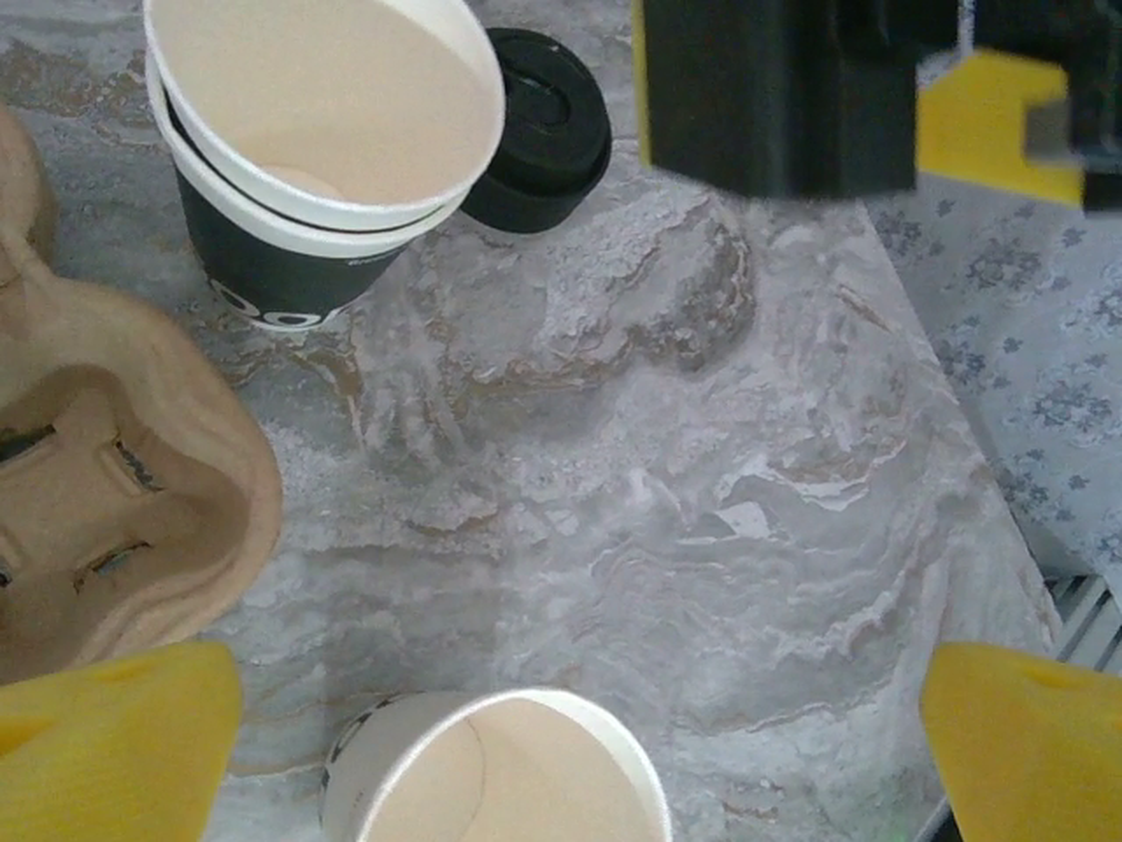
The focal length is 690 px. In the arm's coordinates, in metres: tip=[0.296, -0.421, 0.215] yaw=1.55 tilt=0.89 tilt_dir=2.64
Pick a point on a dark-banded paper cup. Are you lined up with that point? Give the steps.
Dark-banded paper cup: at (281, 264)
Where the gripper would land if lowered vertically: (323, 656)
Offset right in the picture ≈ -0.038 m
Offset up in the picture ≈ 0.109 m
Picture right, in the arm's axes = (cos(yaw), sin(yaw)) = (cos(1.55), sin(1.55)) = (0.021, 1.000)
Picture up, in the arm's axes = (-sin(yaw), cos(yaw)) = (-1.000, 0.021)
Move = offset right * picture right + offset up * picture up = -0.038 * (0.021, 1.000) + 0.109 * (-1.000, 0.021) = (-0.110, -0.036) m
New position = tip + move = (0.296, -0.421) + (-0.110, -0.036) = (0.186, -0.457) m
Length of the move = sqrt((-0.110)^2 + (-0.036)^2) = 0.116 m
Lined up (within 0.02 m)? 0.116 >= 0.02, so no
